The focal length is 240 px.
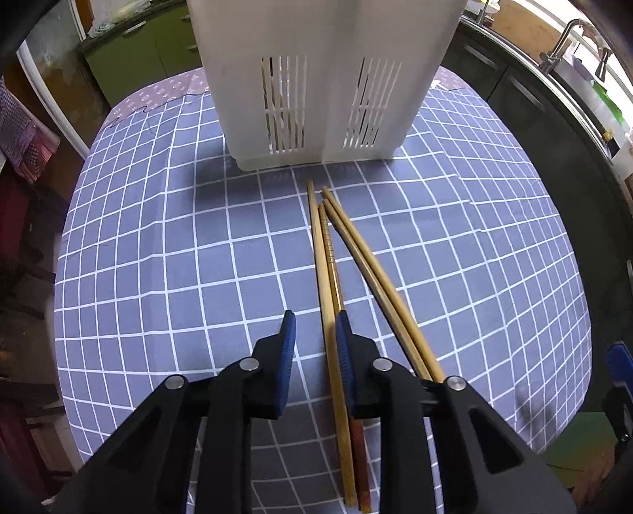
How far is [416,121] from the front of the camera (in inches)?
8.45

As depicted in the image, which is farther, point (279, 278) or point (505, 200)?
point (505, 200)

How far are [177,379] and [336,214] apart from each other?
0.461 ft

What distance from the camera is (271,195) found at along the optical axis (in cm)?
17.3

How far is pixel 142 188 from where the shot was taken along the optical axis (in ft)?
0.565

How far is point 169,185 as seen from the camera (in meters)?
0.173

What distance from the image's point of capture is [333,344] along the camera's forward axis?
0.138 meters

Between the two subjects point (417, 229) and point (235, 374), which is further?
point (417, 229)

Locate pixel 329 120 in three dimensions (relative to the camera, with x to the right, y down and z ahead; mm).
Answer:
(10, -91, 141)

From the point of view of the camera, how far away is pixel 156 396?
0.191 ft

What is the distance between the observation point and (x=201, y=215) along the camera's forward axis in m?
0.165

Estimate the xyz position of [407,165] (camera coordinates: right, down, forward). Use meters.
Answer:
(0.082, -0.082, 0.192)

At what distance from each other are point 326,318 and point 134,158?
0.792ft

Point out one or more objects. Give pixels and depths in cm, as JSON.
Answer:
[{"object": "blue checked tablecloth", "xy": [158, 257], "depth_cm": 15.3}, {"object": "white slotted utensil holder", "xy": [316, 78], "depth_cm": 10.7}]

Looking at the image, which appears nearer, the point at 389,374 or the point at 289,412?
the point at 389,374

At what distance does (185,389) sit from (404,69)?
0.607 feet

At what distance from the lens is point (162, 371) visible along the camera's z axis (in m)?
0.127

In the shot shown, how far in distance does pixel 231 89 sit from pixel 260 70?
0.067 feet
